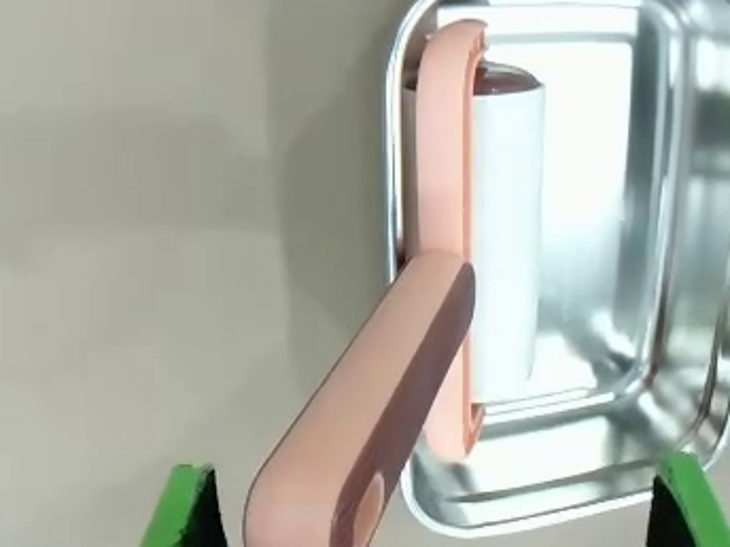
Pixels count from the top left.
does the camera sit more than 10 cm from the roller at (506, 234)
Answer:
yes
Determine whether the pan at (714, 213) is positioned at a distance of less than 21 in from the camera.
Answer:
yes
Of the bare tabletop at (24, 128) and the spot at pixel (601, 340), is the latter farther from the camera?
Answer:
yes
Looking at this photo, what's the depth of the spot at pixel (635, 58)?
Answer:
Its depth is about 25.5 cm.
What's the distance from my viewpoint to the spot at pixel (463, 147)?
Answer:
The depth is 19.7 cm.
